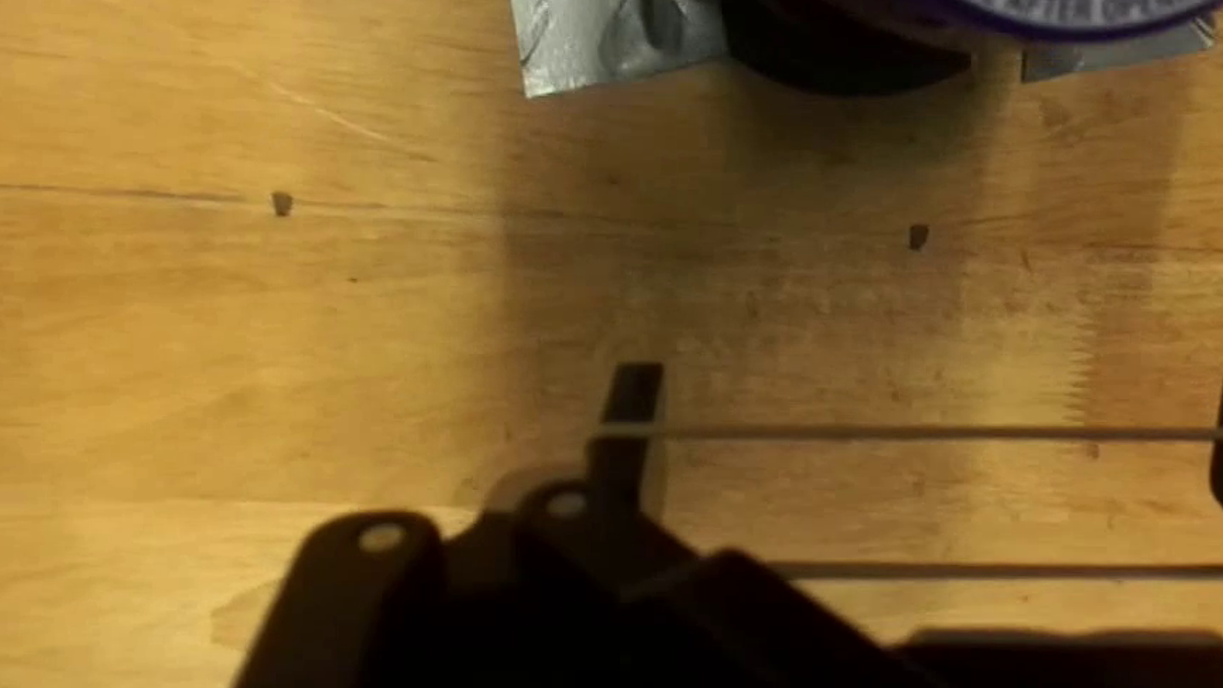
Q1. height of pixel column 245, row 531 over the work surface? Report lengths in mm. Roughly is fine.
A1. 0

